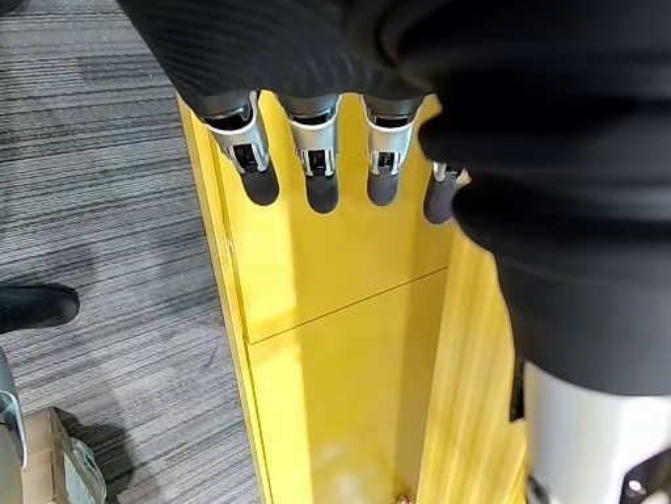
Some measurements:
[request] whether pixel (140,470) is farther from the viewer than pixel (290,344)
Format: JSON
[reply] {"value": true}
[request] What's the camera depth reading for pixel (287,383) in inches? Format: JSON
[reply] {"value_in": 23.2}
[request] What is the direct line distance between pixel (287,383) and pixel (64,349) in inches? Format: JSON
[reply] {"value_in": 13.4}
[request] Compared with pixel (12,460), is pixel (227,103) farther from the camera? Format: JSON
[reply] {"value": false}
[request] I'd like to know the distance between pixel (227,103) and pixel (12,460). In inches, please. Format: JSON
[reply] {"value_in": 13.8}
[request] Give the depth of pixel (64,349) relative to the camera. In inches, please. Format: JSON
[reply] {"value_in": 24.4}
